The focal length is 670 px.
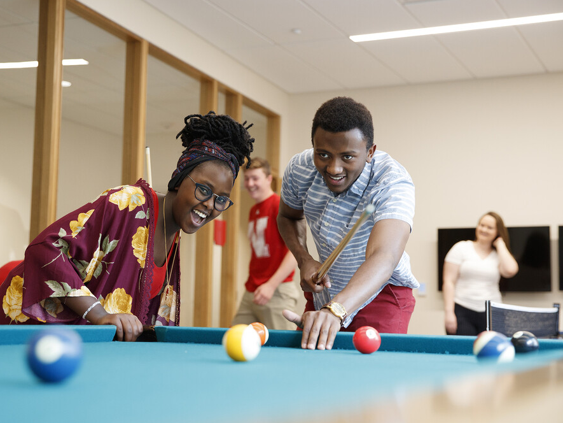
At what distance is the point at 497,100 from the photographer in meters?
6.52

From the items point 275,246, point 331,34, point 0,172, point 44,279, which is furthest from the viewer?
point 331,34

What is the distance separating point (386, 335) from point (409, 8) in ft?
11.9

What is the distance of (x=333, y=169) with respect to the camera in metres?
2.18

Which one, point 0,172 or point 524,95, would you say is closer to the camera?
point 0,172

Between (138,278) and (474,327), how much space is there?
344 cm

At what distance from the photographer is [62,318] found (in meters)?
2.11

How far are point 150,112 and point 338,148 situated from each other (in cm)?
340

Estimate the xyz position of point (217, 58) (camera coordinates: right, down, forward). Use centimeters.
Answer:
(-56, -134, 592)

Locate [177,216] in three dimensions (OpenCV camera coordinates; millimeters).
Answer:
(-364, 17, 2358)

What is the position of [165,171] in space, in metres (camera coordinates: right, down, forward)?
(-0.96, -0.33, 5.51)

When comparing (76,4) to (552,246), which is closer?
(76,4)

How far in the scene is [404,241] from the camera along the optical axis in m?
2.11

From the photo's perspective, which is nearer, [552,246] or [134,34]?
[134,34]

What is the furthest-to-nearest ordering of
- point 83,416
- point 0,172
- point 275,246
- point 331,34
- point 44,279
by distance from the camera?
point 331,34 > point 275,246 > point 0,172 > point 44,279 > point 83,416

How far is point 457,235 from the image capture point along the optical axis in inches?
253

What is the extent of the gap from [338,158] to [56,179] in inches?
94.9

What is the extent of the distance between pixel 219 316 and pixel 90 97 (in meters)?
2.48

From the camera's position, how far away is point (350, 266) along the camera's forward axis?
242 centimetres

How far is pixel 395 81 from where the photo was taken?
673cm

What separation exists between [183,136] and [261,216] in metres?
2.13

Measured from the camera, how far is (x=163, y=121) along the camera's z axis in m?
5.33

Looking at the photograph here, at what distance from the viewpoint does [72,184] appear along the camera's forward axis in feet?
14.3
